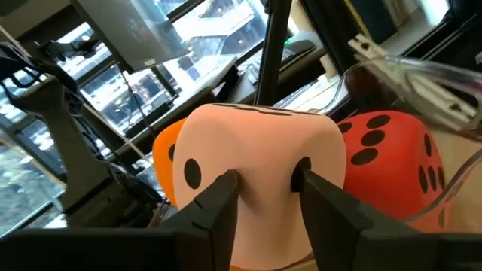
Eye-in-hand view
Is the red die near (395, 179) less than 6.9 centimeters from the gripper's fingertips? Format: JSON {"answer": false}
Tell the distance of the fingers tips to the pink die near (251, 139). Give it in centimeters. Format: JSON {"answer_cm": 2.0}
